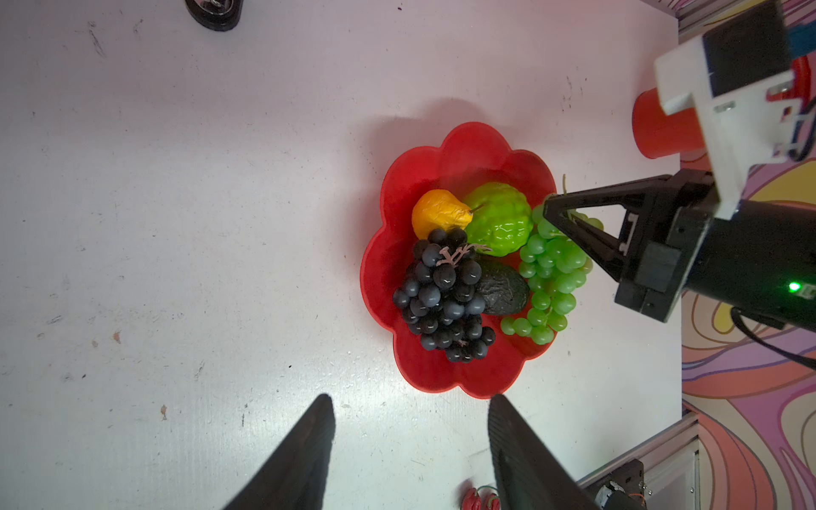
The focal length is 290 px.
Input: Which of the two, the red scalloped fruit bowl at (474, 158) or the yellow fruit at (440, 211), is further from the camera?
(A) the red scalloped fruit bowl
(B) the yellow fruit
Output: A
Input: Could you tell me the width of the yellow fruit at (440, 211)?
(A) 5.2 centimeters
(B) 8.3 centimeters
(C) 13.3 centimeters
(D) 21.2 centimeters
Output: A
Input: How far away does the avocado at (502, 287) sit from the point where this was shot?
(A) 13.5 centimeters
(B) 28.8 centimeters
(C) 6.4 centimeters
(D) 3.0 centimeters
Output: B
